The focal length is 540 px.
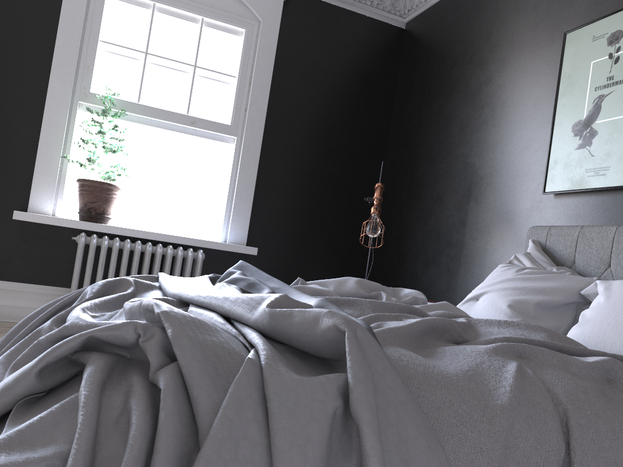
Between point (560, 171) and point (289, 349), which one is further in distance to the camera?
point (560, 171)

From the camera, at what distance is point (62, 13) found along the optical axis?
443 centimetres

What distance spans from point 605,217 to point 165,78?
12.1 ft

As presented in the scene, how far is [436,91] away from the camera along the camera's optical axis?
4.99m

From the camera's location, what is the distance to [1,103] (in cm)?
441

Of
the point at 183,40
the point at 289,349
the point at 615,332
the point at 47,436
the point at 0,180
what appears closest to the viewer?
the point at 47,436

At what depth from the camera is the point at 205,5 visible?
16.1 ft

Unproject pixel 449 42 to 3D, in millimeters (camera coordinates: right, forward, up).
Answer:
(1258, 4901, 1837)

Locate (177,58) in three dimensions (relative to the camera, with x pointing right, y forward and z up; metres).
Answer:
(-1.20, 4.83, 1.67)

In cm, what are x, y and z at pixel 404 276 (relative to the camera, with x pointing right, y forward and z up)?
(86, 502, -30)

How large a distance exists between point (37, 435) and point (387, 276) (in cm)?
459

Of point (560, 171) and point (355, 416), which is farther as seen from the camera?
point (560, 171)

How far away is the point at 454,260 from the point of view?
4347 mm

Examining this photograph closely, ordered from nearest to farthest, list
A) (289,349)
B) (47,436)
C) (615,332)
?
(47,436)
(289,349)
(615,332)

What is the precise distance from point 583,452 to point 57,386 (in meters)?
1.14

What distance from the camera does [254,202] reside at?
5.20 metres

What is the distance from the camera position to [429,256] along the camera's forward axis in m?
4.69

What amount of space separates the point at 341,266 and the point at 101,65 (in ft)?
9.51

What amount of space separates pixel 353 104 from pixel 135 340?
487 centimetres

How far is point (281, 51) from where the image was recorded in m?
5.26

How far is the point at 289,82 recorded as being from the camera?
5301 mm

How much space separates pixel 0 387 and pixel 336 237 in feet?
15.2

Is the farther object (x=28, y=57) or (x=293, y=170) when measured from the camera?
(x=293, y=170)
